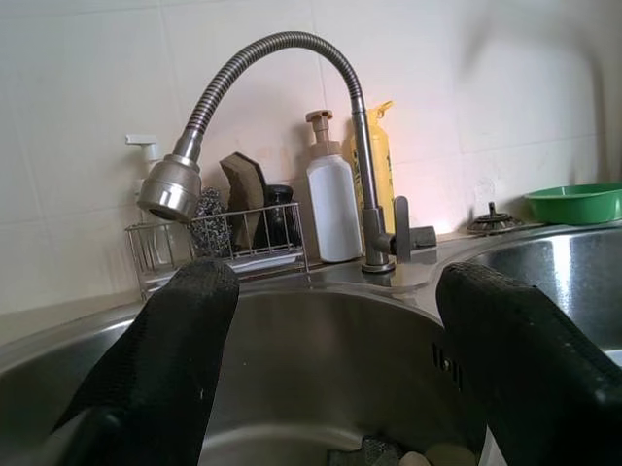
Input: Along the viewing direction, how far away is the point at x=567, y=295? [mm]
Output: 488 millimetres
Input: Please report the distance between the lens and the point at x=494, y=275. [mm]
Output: 88 millimetres
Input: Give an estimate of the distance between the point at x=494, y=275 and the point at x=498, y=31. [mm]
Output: 625 millimetres
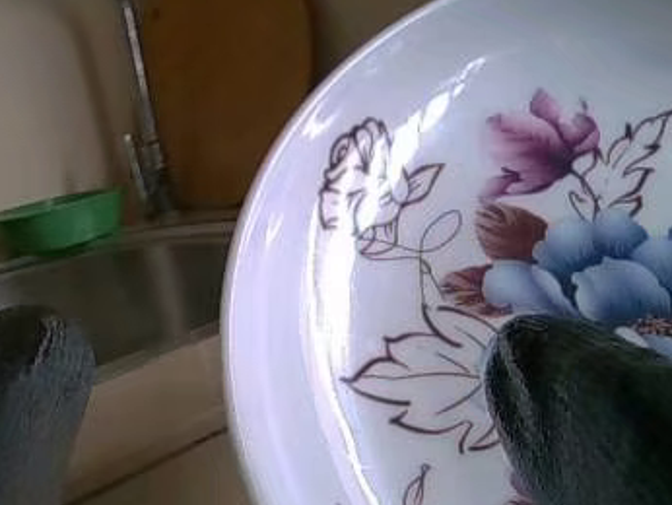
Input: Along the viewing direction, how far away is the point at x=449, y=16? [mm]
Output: 194 millimetres
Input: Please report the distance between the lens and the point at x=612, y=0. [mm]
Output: 198 millimetres
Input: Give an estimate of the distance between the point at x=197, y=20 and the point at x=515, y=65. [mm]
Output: 667 millimetres
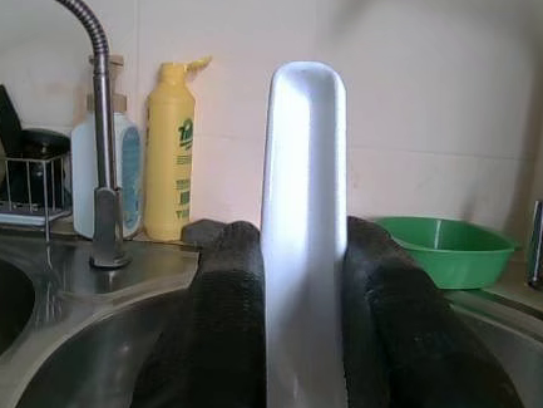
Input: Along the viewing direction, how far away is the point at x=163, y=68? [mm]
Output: 531 millimetres
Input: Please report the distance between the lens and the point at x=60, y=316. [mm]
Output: 388 millimetres
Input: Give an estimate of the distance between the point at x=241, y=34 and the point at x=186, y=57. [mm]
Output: 65 millimetres
